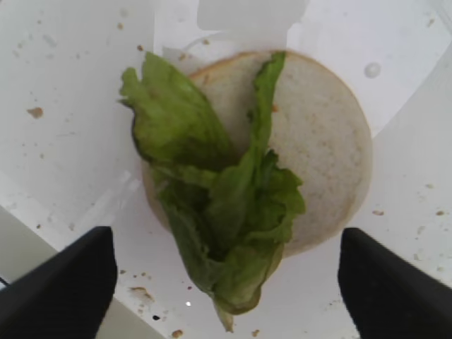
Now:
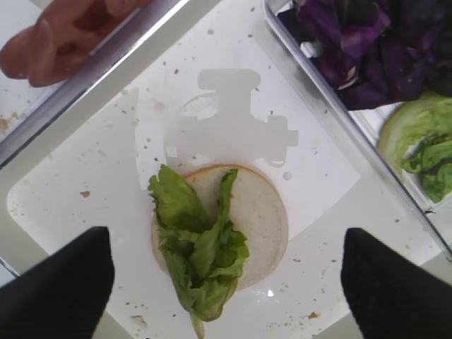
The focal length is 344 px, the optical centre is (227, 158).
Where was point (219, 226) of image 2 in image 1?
[254, 159]
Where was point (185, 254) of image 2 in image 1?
[197, 209]
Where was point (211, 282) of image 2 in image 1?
[241, 252]
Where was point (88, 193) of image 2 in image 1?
[40, 110]
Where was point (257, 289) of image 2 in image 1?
[314, 255]
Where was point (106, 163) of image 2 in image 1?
[60, 58]
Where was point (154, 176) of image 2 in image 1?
[131, 70]
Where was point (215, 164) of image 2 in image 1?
[242, 52]
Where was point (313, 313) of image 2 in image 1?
hidden
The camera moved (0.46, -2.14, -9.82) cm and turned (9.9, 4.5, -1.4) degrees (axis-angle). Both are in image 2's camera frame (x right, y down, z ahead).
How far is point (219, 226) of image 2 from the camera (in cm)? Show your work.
Match in image 1: (254, 159)
Lens distortion: small
With the camera's turn undone = (254, 159) rotated by (-9.9, -4.5, 1.4) degrees = (226, 219)
Parallax in x = 226 - 219 = 7 px, too small to triangulate
Depth by eye: about 21.8 cm
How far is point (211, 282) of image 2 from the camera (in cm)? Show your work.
Match in image 1: (241, 252)
Lens distortion: small
With the camera's turn undone = (241, 252) rotated by (-9.9, -4.5, 1.4) degrees = (211, 320)
Parallax in y = 320 - 282 = 38 px
Pixels from centre = 320 - 158 = 162 px
Depth = (focal length * move down - pixels from centre * move ahead) / parallax = (344 * (-2.14) - 162 * (-9.82)) / 38 = (-736.16 - (-1590.84)) / 38 = 854.68 / 38 = 22.5 cm
